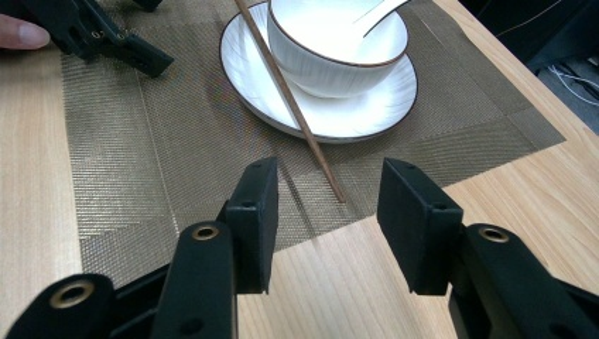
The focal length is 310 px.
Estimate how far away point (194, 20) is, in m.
0.318
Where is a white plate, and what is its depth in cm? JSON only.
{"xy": [346, 120], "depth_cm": 27.6}
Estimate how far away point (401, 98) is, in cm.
28.4
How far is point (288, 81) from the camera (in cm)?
27.7
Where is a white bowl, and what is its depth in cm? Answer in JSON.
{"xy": [335, 71], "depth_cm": 21.7}
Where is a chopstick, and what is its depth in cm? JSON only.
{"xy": [273, 67], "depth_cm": 24.7}
